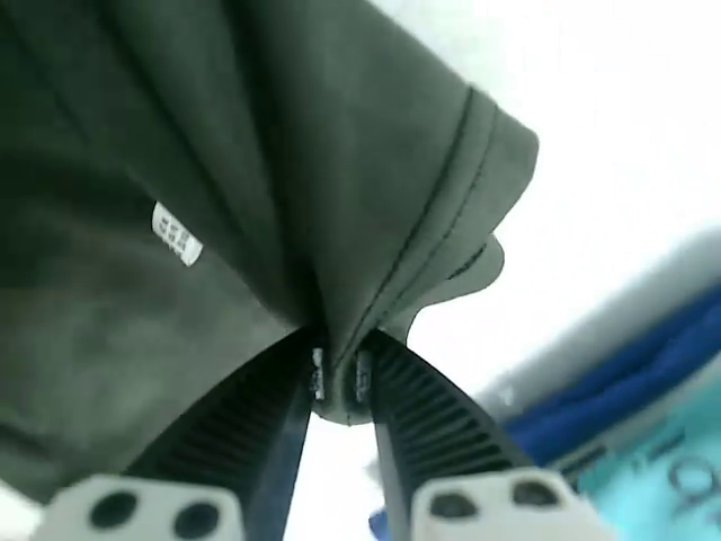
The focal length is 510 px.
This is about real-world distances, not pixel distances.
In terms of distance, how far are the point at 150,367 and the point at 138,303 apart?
25mm

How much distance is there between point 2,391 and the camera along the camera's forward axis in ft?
0.597

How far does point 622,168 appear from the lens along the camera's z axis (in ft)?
0.467

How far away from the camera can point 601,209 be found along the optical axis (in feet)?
0.488

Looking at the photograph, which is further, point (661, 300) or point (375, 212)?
point (661, 300)

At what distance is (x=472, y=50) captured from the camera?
12.8 centimetres

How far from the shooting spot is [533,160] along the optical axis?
0.465 feet

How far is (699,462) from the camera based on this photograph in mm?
135

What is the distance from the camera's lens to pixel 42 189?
15.1cm

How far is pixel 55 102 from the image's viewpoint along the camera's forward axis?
0.454 ft

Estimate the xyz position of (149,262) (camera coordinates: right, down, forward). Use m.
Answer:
(-0.070, -0.003, 0.161)

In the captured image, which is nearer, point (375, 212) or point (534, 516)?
point (534, 516)

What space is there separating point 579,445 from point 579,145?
0.096 meters

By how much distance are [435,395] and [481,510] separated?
0.034 metres

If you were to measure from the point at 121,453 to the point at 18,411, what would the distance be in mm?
39

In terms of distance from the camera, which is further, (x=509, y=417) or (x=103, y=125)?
(x=509, y=417)

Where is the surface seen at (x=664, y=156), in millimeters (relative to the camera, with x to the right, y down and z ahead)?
(80, -32, 140)

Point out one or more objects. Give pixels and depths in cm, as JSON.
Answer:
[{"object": "small white tag", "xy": [176, 233], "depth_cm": 15.4}]
